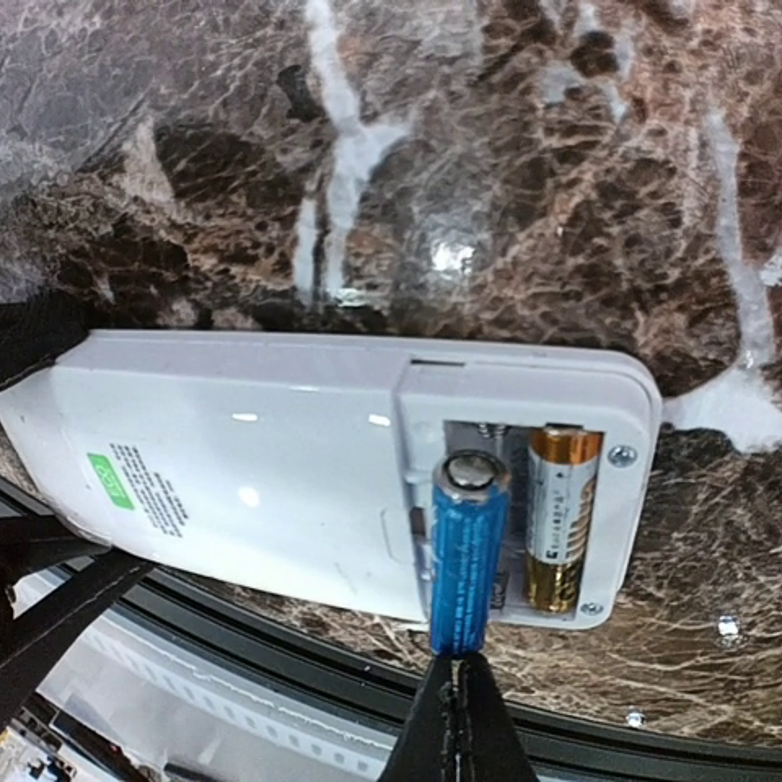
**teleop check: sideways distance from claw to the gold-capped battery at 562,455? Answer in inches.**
right by 0.5

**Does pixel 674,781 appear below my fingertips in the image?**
yes

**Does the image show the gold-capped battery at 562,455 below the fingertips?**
no

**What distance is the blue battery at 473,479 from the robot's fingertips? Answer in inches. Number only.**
1.8

